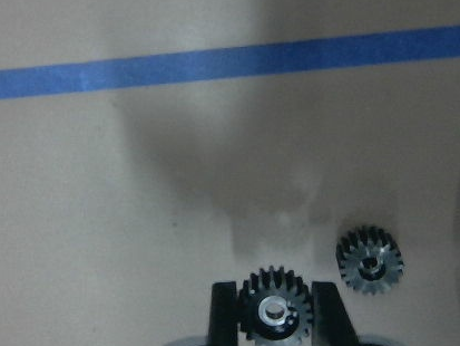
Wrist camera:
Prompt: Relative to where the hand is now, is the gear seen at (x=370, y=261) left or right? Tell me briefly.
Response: Looks like right.

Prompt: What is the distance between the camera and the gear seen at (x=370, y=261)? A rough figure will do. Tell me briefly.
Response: 18 cm, roughly.

